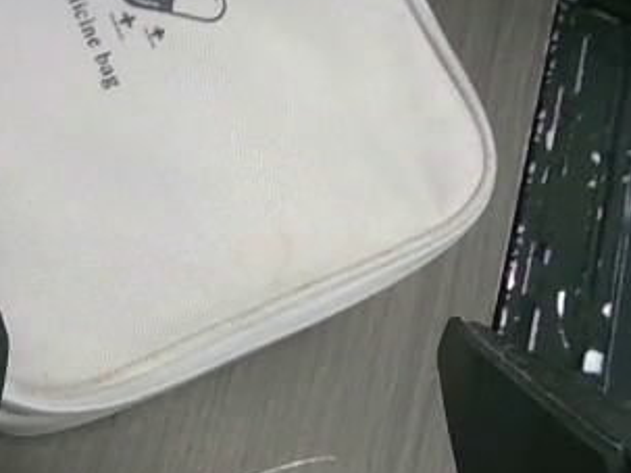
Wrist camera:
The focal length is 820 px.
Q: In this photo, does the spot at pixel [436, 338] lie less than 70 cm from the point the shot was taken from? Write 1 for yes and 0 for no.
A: 1
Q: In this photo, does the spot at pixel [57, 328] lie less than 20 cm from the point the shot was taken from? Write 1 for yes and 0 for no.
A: 0
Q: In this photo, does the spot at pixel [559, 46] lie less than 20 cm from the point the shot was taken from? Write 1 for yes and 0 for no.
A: 0
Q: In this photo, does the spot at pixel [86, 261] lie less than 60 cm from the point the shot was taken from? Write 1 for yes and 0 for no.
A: 1
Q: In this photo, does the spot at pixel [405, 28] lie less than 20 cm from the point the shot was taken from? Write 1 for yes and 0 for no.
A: 0
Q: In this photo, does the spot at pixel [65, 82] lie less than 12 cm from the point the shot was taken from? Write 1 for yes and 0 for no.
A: 0
